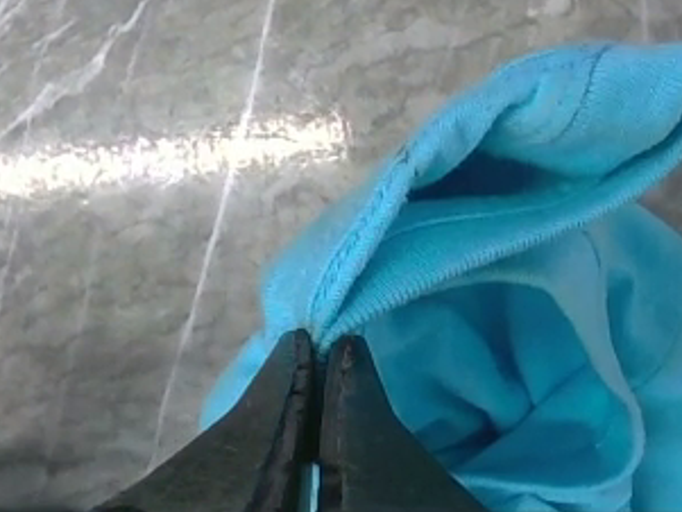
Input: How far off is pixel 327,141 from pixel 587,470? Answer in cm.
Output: Estimated: 14.0 centimetres.
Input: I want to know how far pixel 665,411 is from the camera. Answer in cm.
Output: Around 26.4 centimetres.
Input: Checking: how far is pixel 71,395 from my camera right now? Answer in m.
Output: That's 0.328 metres.
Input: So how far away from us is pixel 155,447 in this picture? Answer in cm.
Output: Somewhere near 32.2 centimetres.
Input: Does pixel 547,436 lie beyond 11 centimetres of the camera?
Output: Yes.
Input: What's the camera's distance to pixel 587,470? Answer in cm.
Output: The depth is 21.6 centimetres.
